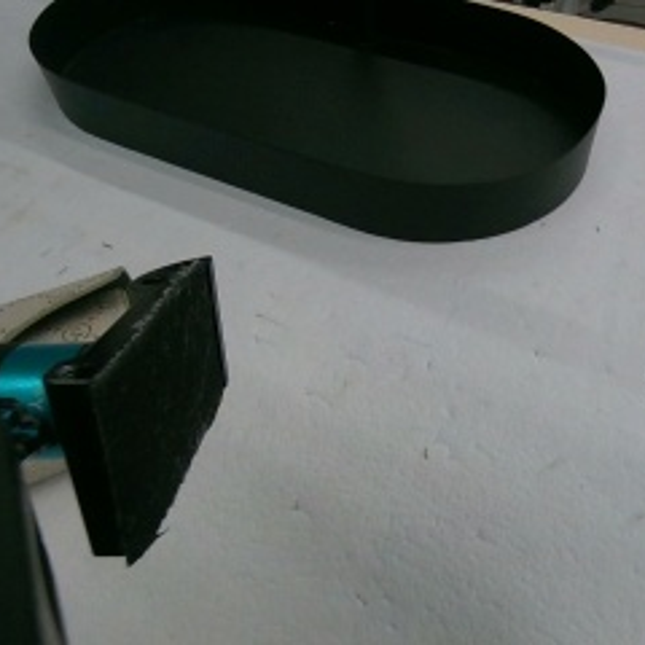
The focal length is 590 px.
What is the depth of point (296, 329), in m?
0.211
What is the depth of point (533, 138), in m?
0.284
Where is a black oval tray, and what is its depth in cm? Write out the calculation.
Position in the image: (399, 114)
Endpoints: (71, 120), (597, 120)
Span in pixels = 597 - 71 = 526 px
Actual span ≈ 25.2 cm
Depth = focal length · actual span / span in pixels = 590 · 25.2 / 526 = 28.3 cm
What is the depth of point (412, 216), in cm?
23.0
